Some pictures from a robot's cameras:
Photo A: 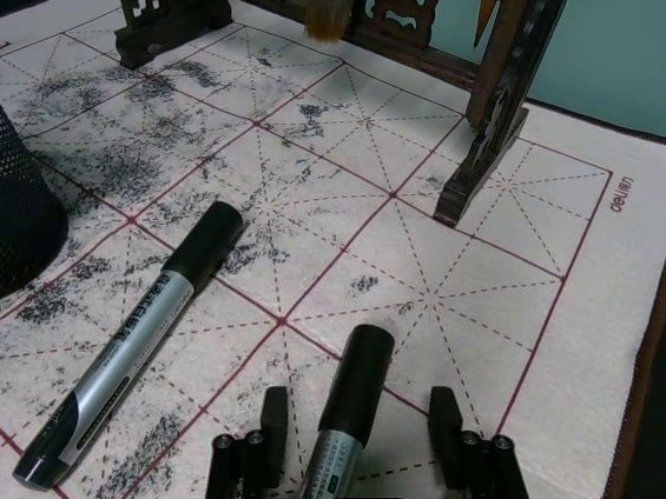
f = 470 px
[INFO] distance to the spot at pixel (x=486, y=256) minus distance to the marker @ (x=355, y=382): 2.4 inches
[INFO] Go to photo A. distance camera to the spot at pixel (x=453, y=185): 9.5 inches
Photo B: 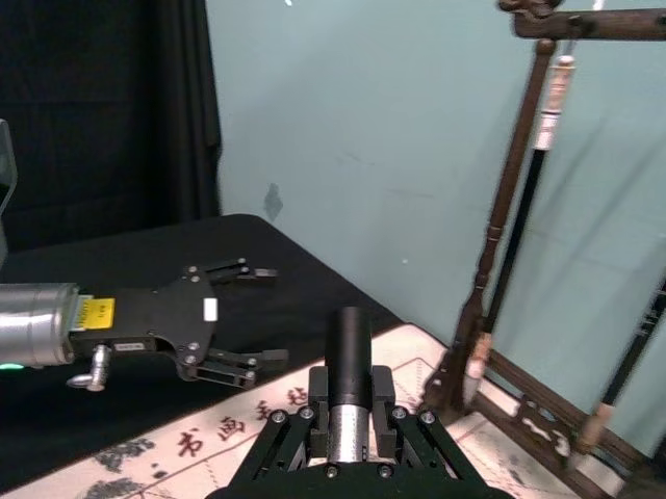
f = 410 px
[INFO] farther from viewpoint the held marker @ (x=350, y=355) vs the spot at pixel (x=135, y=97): the spot at pixel (x=135, y=97)
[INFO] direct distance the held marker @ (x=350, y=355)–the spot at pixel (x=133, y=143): 35.5 inches
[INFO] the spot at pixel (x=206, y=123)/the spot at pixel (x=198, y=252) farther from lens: the spot at pixel (x=206, y=123)
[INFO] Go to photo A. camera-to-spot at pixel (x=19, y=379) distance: 7.3 inches
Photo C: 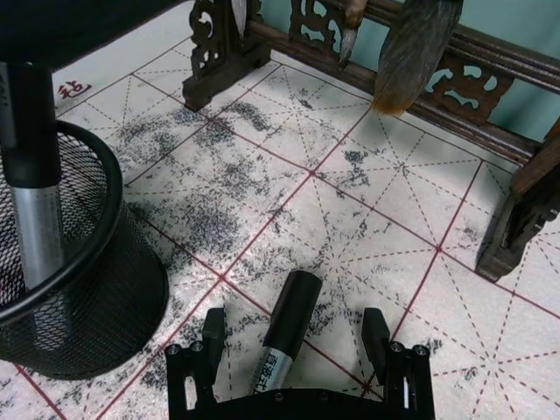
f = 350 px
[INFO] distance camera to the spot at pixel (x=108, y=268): 5.2 inches
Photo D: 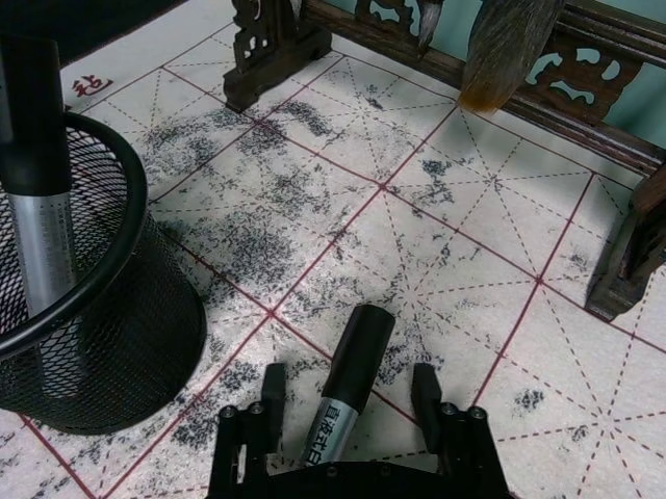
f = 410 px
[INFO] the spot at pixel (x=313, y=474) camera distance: 4.3 inches
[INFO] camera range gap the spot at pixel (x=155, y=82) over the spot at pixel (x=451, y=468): 6.5 inches
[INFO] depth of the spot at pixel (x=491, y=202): 9.5 inches
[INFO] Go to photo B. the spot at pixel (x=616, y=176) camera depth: 12.4 inches
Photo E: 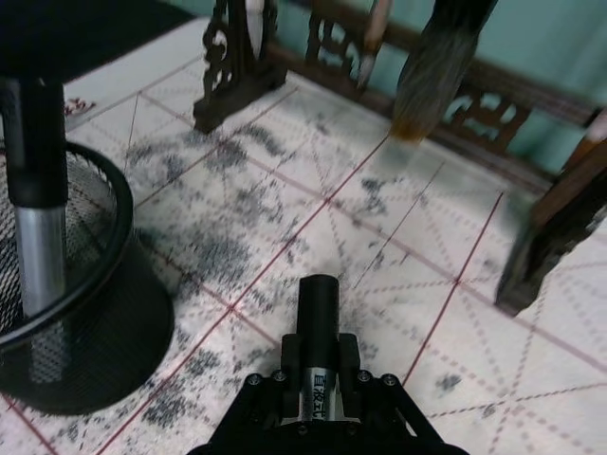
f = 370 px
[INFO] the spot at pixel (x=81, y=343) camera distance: 5.2 inches
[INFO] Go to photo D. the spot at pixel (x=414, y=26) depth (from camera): 8.8 inches
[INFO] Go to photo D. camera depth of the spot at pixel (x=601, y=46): 6.7 inches
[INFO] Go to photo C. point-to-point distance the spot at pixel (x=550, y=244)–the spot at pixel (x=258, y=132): 8.7 inches
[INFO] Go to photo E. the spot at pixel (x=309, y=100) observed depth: 13.0 inches
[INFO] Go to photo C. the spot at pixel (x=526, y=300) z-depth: 8.1 inches
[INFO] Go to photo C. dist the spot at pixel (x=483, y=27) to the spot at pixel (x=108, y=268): 12.0 inches
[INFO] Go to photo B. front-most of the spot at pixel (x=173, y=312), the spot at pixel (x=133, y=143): the spot at pixel (x=173, y=312)
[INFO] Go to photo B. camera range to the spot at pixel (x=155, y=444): 13.7 inches
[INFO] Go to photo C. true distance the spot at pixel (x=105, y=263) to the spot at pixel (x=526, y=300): 9.1 inches
